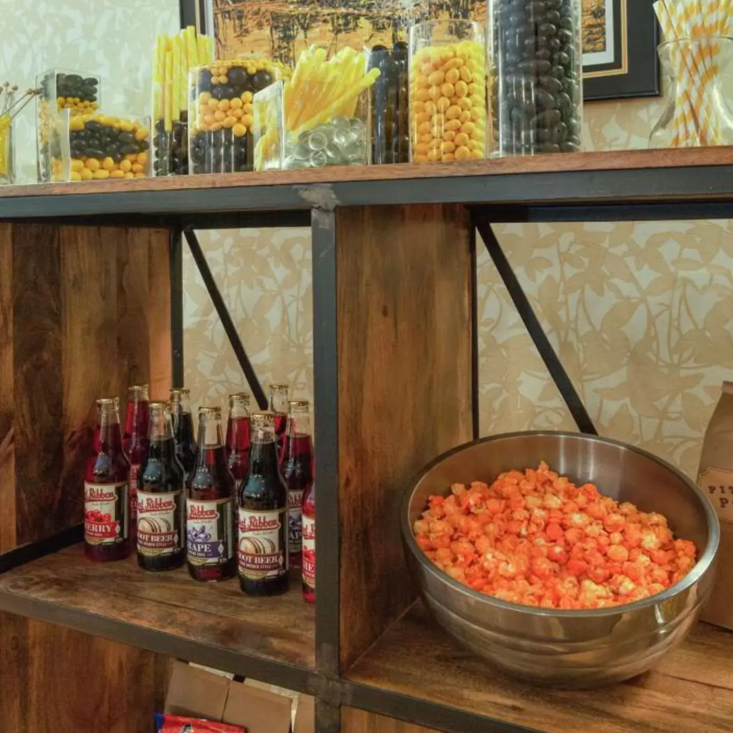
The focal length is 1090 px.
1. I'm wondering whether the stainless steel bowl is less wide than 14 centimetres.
no
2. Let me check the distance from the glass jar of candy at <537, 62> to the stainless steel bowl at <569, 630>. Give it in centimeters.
around 64.2 centimetres
